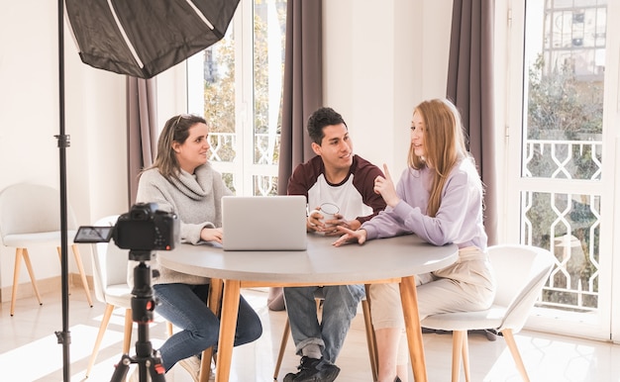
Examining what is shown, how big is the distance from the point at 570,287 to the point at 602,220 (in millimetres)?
424

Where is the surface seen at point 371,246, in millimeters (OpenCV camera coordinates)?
(222, 201, 2658)

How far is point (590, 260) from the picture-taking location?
387 cm

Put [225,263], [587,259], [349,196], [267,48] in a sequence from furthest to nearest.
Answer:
[267,48], [587,259], [349,196], [225,263]

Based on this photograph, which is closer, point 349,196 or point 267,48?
point 349,196

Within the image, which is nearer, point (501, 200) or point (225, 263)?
point (225, 263)

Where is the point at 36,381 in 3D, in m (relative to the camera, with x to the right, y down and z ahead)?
(-1.25, 0.87, 3.37)

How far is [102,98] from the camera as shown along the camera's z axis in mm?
5105

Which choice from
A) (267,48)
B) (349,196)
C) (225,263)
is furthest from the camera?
(267,48)

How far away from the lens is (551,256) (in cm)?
277

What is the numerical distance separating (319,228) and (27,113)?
284 centimetres

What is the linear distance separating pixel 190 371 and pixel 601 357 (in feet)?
6.51

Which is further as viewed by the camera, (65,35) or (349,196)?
(65,35)

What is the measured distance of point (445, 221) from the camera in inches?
105

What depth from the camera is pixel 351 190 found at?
10.7 feet

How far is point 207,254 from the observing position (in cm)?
250

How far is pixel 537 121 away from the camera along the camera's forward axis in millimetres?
3963

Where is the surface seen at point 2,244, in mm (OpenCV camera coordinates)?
(-2003, 351, 4816)

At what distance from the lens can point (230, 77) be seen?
500cm

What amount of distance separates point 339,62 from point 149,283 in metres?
2.85

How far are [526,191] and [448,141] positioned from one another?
4.41 ft

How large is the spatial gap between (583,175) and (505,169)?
15.9 inches

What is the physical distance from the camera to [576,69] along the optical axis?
3830 millimetres
